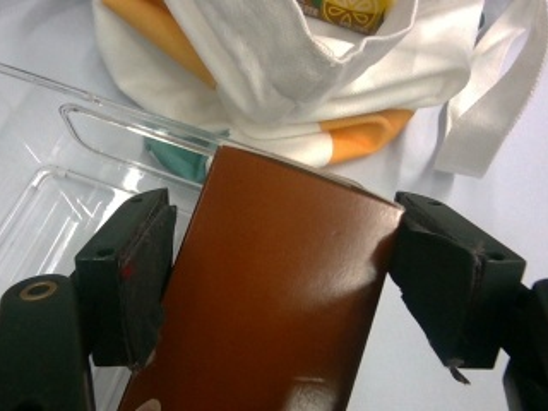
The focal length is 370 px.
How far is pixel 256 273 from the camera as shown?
0.272ft

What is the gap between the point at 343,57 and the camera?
5.10 inches

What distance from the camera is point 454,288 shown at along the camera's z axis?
7.7 centimetres

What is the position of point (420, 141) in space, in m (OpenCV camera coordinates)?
(0.089, -0.039, 0.235)

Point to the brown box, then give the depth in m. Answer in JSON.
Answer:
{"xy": [269, 290], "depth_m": 0.083}

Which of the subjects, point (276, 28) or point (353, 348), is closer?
point (353, 348)

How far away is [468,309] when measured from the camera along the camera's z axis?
0.074 metres

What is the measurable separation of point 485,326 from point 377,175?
0.499ft

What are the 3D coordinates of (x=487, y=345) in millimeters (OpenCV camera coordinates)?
(42, 27, 76)

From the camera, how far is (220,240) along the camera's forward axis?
0.273ft

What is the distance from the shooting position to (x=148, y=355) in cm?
7.7

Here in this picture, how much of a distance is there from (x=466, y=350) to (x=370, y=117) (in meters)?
0.146

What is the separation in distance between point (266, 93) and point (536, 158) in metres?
0.198

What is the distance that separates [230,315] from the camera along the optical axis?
8.3 centimetres

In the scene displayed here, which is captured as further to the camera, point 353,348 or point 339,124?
point 339,124

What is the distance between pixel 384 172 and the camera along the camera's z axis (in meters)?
0.222

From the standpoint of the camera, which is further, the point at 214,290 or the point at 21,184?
the point at 21,184

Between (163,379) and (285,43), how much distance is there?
0.109 metres
